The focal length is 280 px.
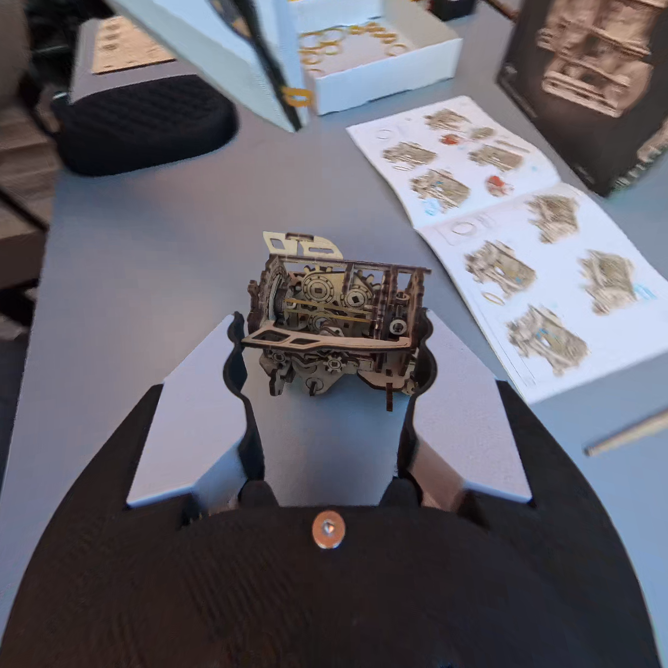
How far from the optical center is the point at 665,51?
0.18 metres

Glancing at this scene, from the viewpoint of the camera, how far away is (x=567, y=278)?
0.678 ft

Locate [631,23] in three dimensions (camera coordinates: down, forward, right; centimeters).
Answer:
(-21.1, 19.0, 20.2)

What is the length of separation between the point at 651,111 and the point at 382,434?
283 millimetres

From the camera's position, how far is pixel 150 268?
0.763 feet

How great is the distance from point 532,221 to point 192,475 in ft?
0.92

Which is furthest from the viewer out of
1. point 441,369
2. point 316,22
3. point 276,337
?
point 316,22

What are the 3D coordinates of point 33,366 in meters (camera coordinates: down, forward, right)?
(0.022, 0.200, -0.213)

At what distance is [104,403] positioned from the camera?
18.7cm

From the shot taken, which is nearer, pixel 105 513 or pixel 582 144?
pixel 105 513

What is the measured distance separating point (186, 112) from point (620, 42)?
366 mm

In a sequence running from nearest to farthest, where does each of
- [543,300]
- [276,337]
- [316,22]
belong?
[276,337] → [543,300] → [316,22]

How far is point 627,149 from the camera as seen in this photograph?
210 millimetres

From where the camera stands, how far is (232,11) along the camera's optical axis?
99mm

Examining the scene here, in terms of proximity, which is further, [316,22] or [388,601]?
[316,22]

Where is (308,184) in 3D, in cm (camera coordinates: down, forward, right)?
(-14.1, 26.4, -2.3)

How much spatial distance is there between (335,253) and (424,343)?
0.232 ft

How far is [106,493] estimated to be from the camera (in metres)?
0.06

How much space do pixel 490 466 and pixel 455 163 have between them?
11.02 inches

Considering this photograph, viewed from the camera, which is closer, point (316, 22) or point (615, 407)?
point (615, 407)

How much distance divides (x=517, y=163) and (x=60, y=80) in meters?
1.14

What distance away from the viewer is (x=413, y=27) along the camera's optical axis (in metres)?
0.35

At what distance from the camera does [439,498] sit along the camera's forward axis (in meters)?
0.07
